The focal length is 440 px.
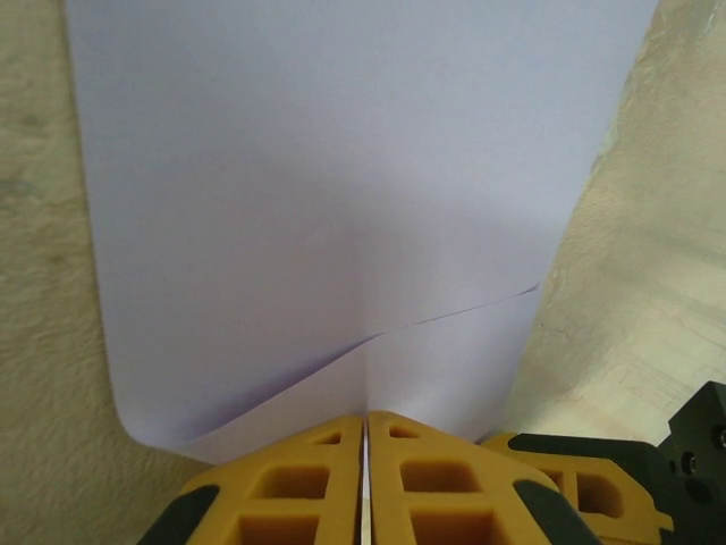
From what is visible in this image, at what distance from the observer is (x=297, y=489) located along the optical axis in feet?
0.24

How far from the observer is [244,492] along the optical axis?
0.06m

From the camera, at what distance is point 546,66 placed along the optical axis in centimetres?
8.2

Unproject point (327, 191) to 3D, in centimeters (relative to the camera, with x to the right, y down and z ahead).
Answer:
(-0.5, -1.2, 6.6)

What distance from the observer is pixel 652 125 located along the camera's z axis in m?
0.12

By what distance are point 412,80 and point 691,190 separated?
14.6 cm

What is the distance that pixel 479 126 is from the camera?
7.9cm

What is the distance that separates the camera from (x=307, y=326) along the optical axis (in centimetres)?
7.6

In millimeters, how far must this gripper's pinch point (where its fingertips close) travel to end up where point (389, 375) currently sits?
13

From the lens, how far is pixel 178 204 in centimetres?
5.4

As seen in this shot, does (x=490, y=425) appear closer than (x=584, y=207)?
No

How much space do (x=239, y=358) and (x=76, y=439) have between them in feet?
0.08

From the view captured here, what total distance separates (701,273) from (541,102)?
7.72 inches

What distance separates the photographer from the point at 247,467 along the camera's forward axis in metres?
0.07

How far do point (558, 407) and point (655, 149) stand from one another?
10.6 centimetres

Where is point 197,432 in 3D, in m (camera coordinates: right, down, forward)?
(-0.026, 0.026, 0.071)

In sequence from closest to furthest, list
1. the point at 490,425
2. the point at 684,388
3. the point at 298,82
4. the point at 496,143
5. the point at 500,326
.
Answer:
the point at 298,82
the point at 496,143
the point at 500,326
the point at 490,425
the point at 684,388

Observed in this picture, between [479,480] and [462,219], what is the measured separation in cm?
4.7

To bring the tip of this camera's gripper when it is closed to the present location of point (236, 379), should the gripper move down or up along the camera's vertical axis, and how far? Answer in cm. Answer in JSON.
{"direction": "up", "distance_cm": 1.6}

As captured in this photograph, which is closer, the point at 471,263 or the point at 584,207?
the point at 471,263

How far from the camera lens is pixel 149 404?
6.4cm

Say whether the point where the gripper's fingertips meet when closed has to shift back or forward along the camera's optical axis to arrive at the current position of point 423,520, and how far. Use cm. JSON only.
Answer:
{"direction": "back", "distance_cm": 3.5}

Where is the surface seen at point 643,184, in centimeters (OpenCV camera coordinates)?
(8.6, -2.6, 13.3)

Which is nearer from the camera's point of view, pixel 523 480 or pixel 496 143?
pixel 523 480

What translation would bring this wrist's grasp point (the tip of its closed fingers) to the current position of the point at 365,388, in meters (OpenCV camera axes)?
(0.001, -0.010, -0.002)

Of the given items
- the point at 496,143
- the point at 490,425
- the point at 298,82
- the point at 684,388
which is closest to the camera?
the point at 298,82

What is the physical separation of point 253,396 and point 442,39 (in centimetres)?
6.5
